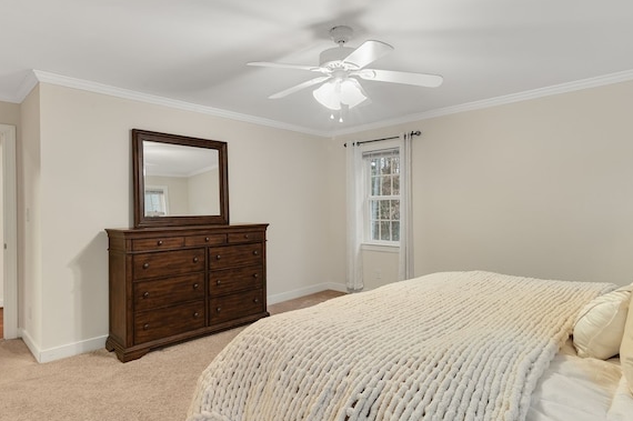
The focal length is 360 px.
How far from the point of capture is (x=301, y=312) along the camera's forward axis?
5.83 feet

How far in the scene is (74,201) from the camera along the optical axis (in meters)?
3.15

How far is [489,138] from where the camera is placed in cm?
395

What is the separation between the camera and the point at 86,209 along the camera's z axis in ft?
10.5

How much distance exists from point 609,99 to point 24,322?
230 inches

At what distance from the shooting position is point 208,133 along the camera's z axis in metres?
4.10

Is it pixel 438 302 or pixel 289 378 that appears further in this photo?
pixel 438 302

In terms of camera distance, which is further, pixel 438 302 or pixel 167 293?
pixel 167 293

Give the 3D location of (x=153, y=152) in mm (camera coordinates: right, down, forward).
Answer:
(-1639, -581, 3622)

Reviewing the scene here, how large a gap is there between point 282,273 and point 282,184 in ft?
3.92

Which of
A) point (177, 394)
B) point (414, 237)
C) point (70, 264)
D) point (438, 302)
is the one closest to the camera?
point (438, 302)

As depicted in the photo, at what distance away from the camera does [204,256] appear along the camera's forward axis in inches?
139

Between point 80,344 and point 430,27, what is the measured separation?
375 cm

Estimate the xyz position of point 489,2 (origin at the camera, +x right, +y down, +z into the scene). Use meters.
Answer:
(0.97, -1.17, 2.05)

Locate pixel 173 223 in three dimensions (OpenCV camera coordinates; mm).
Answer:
(-1452, 135, 3668)

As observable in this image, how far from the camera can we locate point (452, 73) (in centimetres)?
313

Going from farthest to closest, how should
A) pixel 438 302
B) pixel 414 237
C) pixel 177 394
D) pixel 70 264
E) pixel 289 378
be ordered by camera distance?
pixel 414 237, pixel 70 264, pixel 177 394, pixel 438 302, pixel 289 378

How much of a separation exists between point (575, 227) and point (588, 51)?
1.57 metres

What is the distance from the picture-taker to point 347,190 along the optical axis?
16.9 ft

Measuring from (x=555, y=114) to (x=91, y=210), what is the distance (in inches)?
175

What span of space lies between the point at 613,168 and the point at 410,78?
2.29 m

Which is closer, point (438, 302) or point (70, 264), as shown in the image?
point (438, 302)

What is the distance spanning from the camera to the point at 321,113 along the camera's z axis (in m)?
4.40
